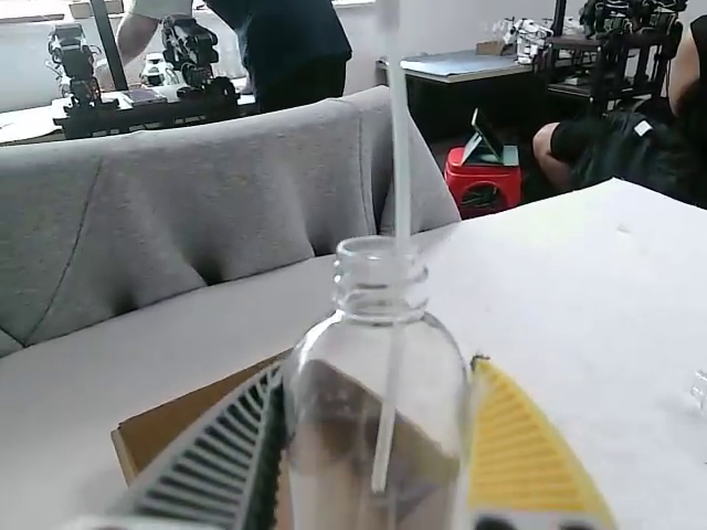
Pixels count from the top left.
Query: Range to the point at [328, 451]?
A) 7.0 centimetres
B) 2.8 centimetres
C) 10.9 centimetres
D) 4.4 centimetres
Result: C
Query: Given the point at [304, 318] and the point at [443, 460], return the one farther from the camera.
A) the point at [443, 460]
B) the point at [304, 318]
Result: B
Query: I need to know if the point at [324, 496] is closer than 20 centimetres to the camera.
A) No
B) Yes
Result: B
Query: What's the 3D distance the point at [304, 318] to the point at [381, 119]?
A) 13.5 centimetres
B) 7.7 centimetres
C) 23.6 centimetres
D) 4.4 centimetres
Result: C
Query: How much distance separates the camera from the point at [261, 160]?
A) 97.2 centimetres
B) 50.6 centimetres
C) 186.7 centimetres
D) 26.4 centimetres
Result: B
Query: I want to know how far the point at [381, 119] is from the camera.
A) 106.9 centimetres
B) 55.2 centimetres
Result: B
Query: the depth at the point at [598, 169]?
A) 128.4 centimetres
B) 45.5 centimetres
C) 215.9 centimetres
D) 76.4 centimetres
Result: A
